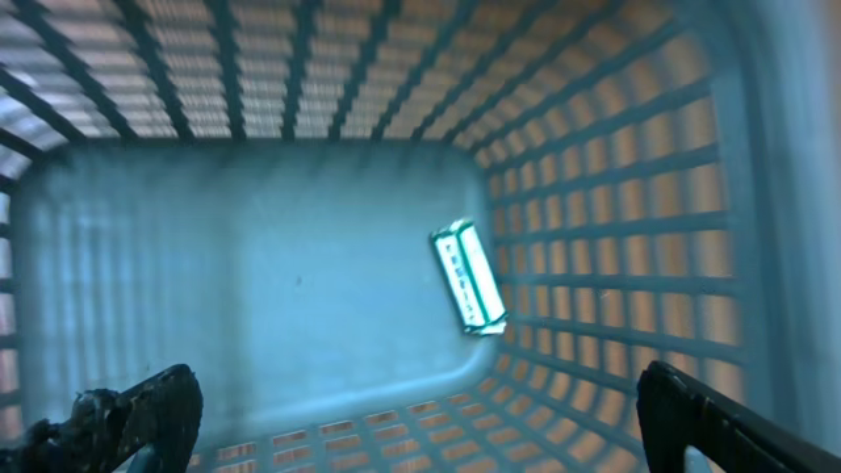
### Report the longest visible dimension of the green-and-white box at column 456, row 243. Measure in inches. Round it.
4in

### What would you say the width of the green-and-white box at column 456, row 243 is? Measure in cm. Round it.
4cm

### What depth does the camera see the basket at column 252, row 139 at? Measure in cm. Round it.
32cm

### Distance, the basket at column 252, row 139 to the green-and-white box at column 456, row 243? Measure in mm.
182mm

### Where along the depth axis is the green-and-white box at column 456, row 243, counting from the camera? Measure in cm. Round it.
37cm

